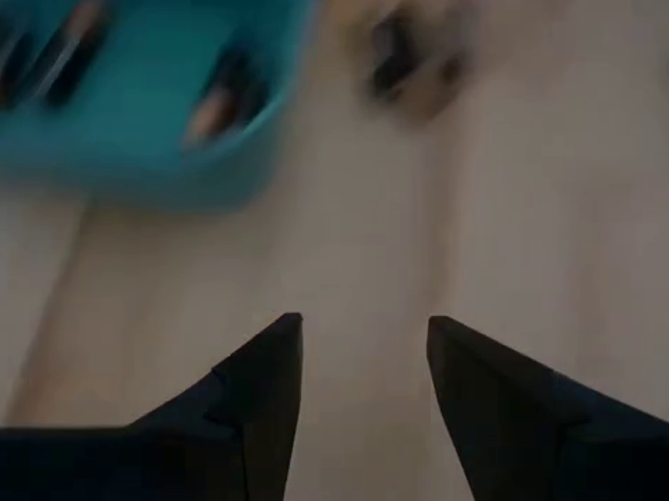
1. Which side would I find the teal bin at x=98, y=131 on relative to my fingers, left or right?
left
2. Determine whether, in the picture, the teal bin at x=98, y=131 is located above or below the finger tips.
above
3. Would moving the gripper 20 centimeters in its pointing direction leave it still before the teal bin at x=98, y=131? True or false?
false
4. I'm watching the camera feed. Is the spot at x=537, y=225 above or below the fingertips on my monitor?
above
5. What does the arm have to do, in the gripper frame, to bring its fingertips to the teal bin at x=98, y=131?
9.9 centimeters left, 4.1 centimeters up, 8.7 centimeters forward
